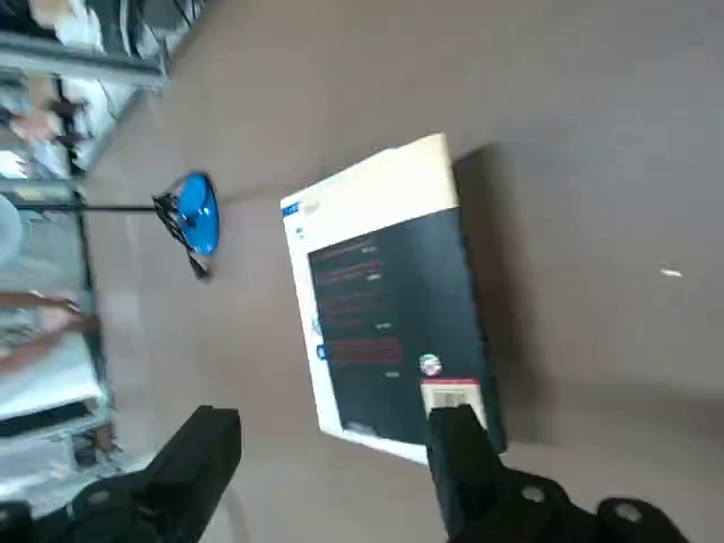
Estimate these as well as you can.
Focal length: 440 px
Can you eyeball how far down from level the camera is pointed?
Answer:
39°
